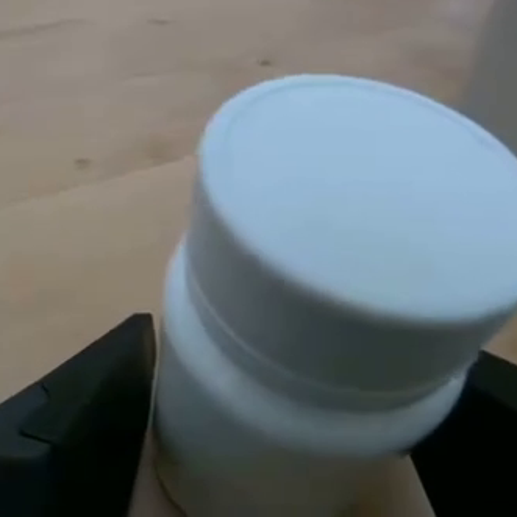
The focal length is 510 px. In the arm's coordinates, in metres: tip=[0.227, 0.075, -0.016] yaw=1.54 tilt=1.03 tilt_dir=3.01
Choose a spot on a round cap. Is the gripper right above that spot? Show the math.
Round cap: pixel (374, 213)
Spot straight below the gripper: (260, 329)
Gap right in the picture ≈ -0.001 m
Gap up in the picture ≈ -0.016 m (measured in the arm's xy plane; from this camera angle, the point appears above the landing spot)
Picture right, in the arm's axes = (cos(yaw), sin(yaw)) = (cos(1.54), sin(1.54)) = (0.031, 1.000)
Picture up, in the arm's axes = (-sin(yaw), cos(yaw)) = (-1.000, 0.031)
Move = gap right · picture right + gap up · picture up = -0.001 · (0.031, 1.000) + (-0.016) · (-1.000, 0.031) = (0.016, -0.001) m
Target = tip + move = (0.227, 0.075) + (0.016, -0.001) = (0.243, 0.074) m
Distance to move = √(0.016² + (-0.001)²) = 0.016 m
Lined up (within 0.02 m)? 0.016 < 0.02, so yes
